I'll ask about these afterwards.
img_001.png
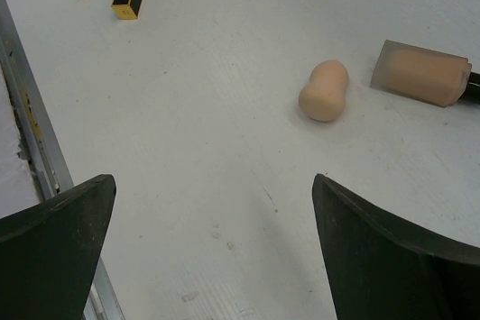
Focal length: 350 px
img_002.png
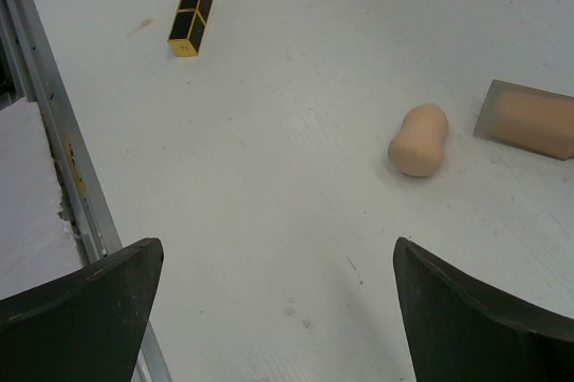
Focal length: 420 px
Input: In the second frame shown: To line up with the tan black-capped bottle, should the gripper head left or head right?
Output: Right
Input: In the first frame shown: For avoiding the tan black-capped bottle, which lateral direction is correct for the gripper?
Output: Left
